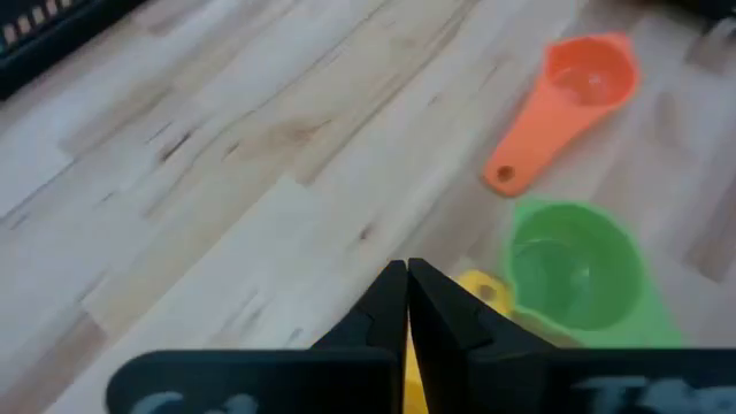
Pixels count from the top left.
**Question:** From where this photo was taken, how far away is the point at <209, 280>? A rough figure will do. Don't use digits.
**Answer:** twenty-three centimetres

**Question:** From this vantage point, how far off is the point at <538, 261>? A rough figure will do. Don't use digits.
**Answer:** twenty-two centimetres

**Question:** Check: the point at <547, 59> nearer than 60 centimetres to camera?
**Answer:** yes

**Question:** Check if the point at <214, 116> is closer to camera than the point at <160, 242>.
**Answer:** no

**Question:** Find the depth of the point at <31, 345>. A rough figure will do. Don't use digits.
**Answer:** twenty-two centimetres

